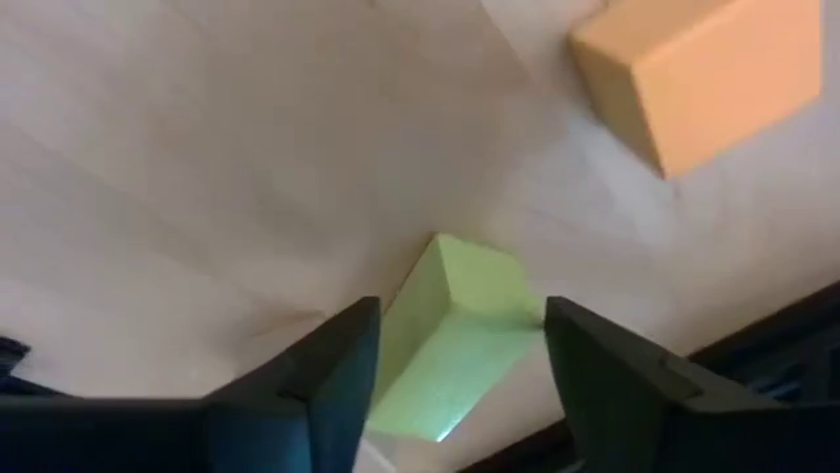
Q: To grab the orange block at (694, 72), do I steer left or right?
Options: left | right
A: right
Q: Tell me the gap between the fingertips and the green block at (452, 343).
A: 9 mm
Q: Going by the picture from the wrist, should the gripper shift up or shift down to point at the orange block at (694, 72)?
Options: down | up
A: up
